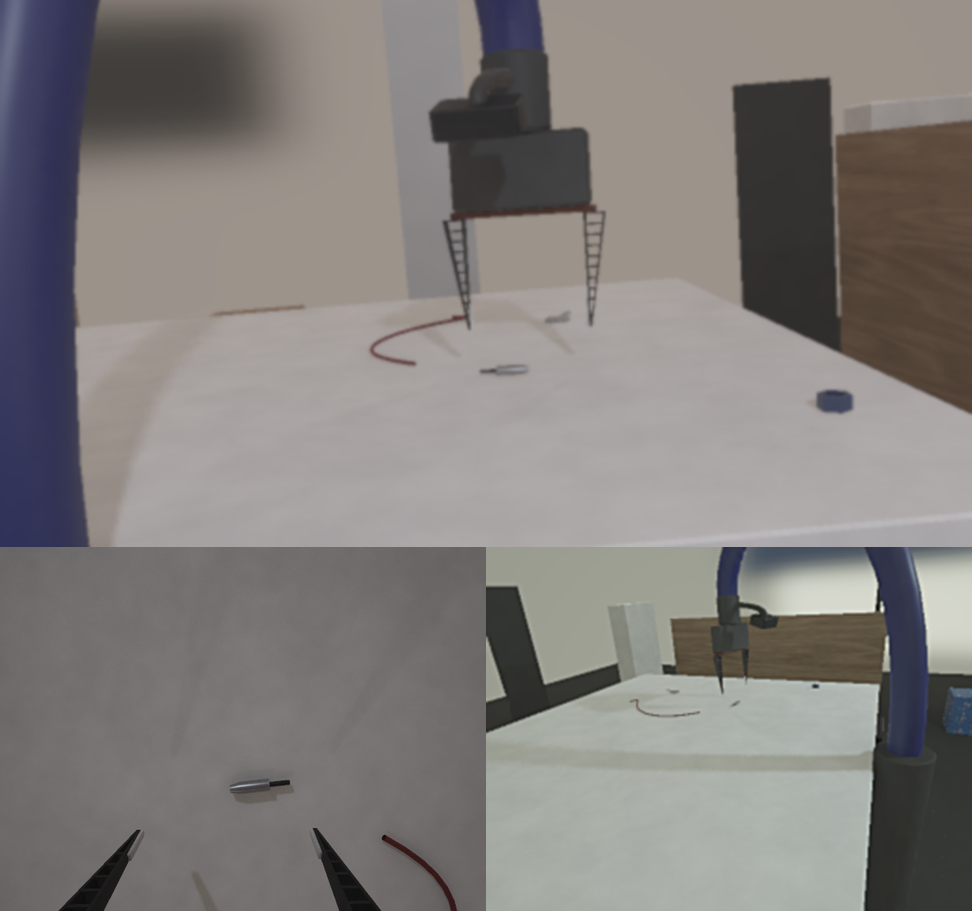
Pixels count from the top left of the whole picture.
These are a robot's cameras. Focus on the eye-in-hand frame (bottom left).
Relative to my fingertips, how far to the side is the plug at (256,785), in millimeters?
18 mm right
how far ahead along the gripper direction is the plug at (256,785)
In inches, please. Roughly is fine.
1 in
